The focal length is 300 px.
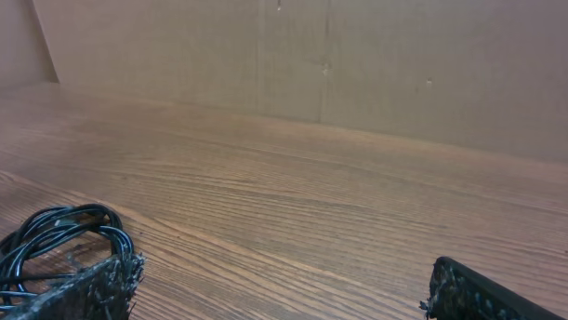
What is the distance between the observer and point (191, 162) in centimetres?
50.0

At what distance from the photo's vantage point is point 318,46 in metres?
0.58

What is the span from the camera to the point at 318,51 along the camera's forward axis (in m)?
0.59

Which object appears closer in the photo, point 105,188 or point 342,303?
point 342,303

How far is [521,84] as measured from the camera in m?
0.49

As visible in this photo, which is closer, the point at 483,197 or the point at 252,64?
the point at 483,197

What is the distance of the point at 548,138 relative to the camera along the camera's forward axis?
502mm

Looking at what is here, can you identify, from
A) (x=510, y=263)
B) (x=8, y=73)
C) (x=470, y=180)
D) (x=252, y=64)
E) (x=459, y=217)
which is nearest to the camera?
(x=510, y=263)

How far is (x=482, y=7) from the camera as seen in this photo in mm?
465

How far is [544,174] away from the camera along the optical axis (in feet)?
1.55

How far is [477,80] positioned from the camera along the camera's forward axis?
0.51m

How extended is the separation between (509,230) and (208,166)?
1.384 feet

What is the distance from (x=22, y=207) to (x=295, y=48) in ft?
1.66

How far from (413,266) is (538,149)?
0.39 m

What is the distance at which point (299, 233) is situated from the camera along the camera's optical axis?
13.99 inches

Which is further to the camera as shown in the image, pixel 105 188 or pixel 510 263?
pixel 105 188

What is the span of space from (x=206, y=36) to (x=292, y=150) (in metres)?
0.34

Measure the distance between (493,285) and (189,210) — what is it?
36.4 centimetres

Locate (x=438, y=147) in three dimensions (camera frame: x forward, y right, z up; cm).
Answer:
(55.3, 28.5, 2.3)

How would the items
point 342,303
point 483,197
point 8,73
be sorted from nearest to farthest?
point 342,303, point 483,197, point 8,73

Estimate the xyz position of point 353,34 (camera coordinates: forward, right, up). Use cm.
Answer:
(55.0, 12.8, 22.9)

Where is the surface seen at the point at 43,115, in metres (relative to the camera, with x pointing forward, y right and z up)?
(0.677, -0.543, 0.100)

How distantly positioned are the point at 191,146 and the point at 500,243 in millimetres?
479
